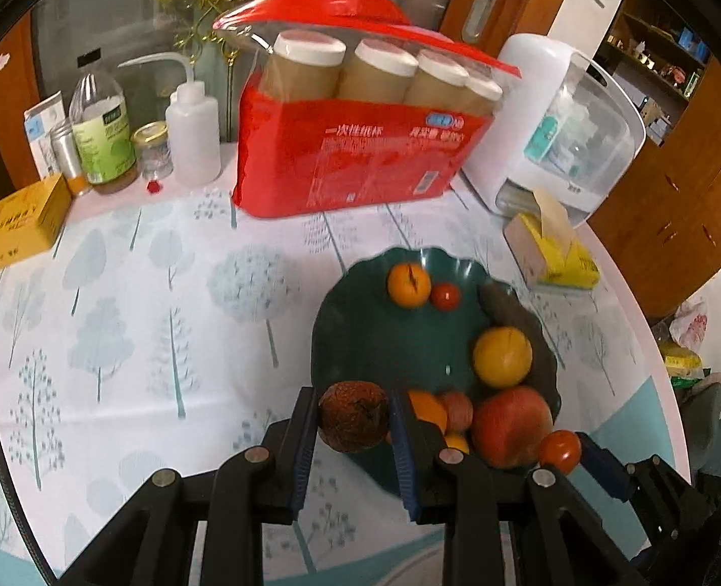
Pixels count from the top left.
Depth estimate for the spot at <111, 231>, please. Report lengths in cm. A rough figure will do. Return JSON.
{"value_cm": 27}

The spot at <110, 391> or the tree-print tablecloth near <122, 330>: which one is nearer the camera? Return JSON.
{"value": "spot at <110, 391>"}

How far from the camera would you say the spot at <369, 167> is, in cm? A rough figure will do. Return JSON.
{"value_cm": 30}

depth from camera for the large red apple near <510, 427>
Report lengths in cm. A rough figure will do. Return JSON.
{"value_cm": 19}

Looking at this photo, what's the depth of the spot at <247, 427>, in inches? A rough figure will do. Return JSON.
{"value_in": 8}

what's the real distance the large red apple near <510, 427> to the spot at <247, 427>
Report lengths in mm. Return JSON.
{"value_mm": 191}

